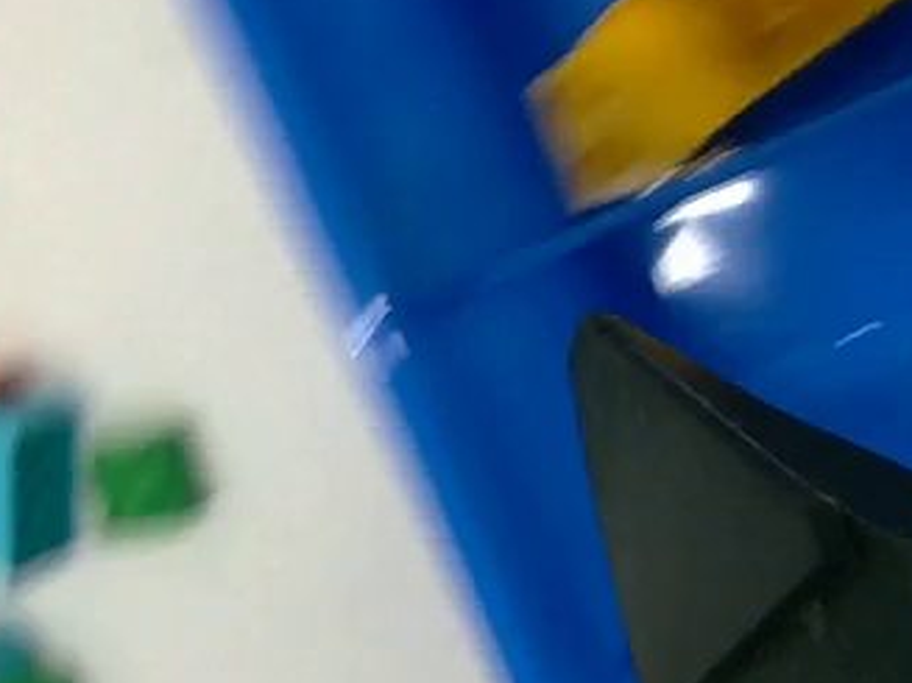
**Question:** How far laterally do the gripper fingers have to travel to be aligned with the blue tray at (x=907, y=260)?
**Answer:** 133 mm right

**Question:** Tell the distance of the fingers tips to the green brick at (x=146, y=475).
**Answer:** 240 mm

